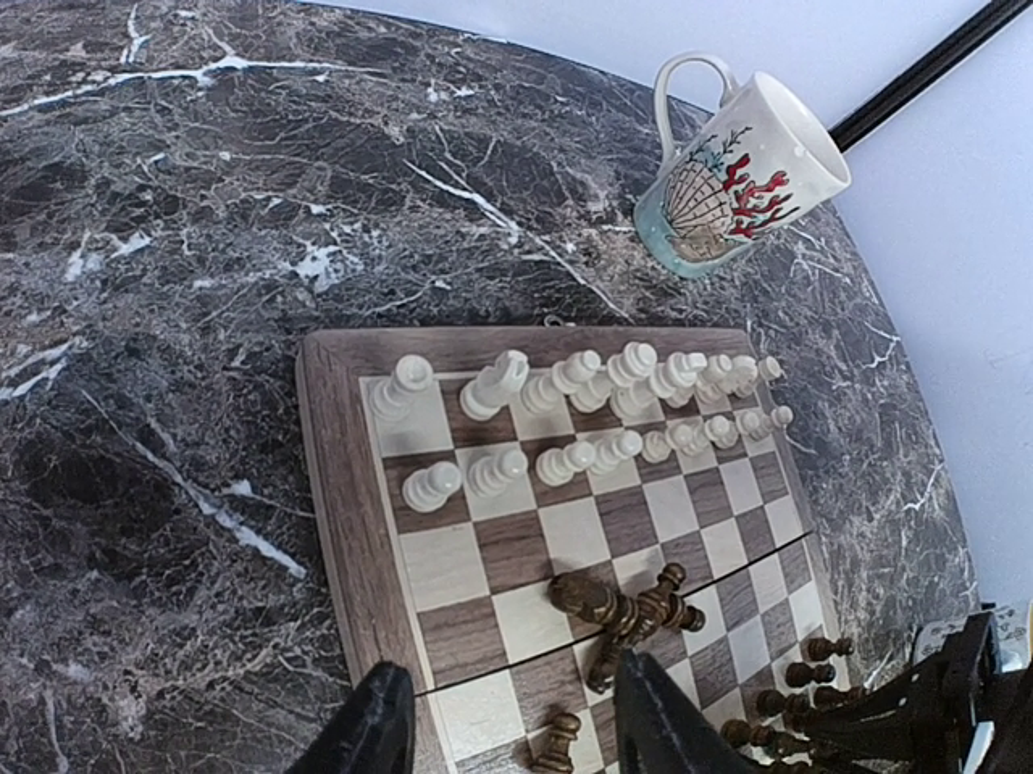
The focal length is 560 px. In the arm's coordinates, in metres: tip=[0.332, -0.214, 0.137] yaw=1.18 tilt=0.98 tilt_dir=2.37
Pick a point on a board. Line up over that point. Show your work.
Board: at (439, 592)
Where the gripper would land: (356, 660)
Gap right in the picture ≈ 0.023 m
Gap up in the picture ≈ 0.027 m
Picture right, in the arm's axes = (cos(yaw), sin(yaw)) = (cos(1.18), sin(1.18)) = (0.381, 0.925)
Picture up, in the arm's axes = (-sin(yaw), cos(yaw)) = (-0.925, 0.381)
Move = gap right × picture right + gap up × picture up = 0.023 × (0.381, 0.925) + 0.027 × (-0.925, 0.381) = (-0.016, 0.032) m
Goal = tip + move = (0.332, -0.214) + (-0.016, 0.032) = (0.316, -0.182) m
Length of the move = √((-0.016)² + 0.032²) = 0.036 m
Lined up before moving (within 0.02 m)? 0.036 ≥ 0.02, so no
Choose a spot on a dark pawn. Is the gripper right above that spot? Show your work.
Dark pawn: at (801, 673)
Where the gripper would land: (356, 660)
Gap right in the picture ≈ 0.234 m
Gap up in the picture ≈ -0.025 m
Picture right, in the arm's axes = (cos(yaw), sin(yaw)) = (cos(1.18), sin(1.18)) = (0.381, 0.925)
Picture up, in the arm's axes = (-sin(yaw), cos(yaw)) = (-0.925, 0.381)
Move = gap right × picture right + gap up × picture up = 0.234 × (0.381, 0.925) + (-0.025) × (-0.925, 0.381) = (0.112, 0.207) m
Goal = tip + move = (0.332, -0.214) + (0.112, 0.207) = (0.444, -0.007) m
Length of the move = √(0.112² + 0.207²) = 0.235 m
Lined up (within 0.02 m)? 0.235 ≥ 0.02, so no
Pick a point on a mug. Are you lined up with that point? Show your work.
Mug: at (762, 165)
Where the gripper would land: (356, 660)
Gap right in the picture ≈ 0.176 m
Gap up in the picture ≈ 0.250 m
Picture right, in the arm's axes = (cos(yaw), sin(yaw)) = (cos(1.18), sin(1.18)) = (0.381, 0.925)
Picture up, in the arm's axes = (-sin(yaw), cos(yaw)) = (-0.925, 0.381)
Move = gap right × picture right + gap up × picture up = 0.176 × (0.381, 0.925) + 0.250 × (-0.925, 0.381) = (-0.164, 0.258) m
Goal = tip + move = (0.332, -0.214) + (-0.164, 0.258) = (0.168, 0.044) m
Length of the move = √((-0.164)² + 0.258²) = 0.306 m
Lined up (within 0.02 m)? 0.306 ≥ 0.02, so no
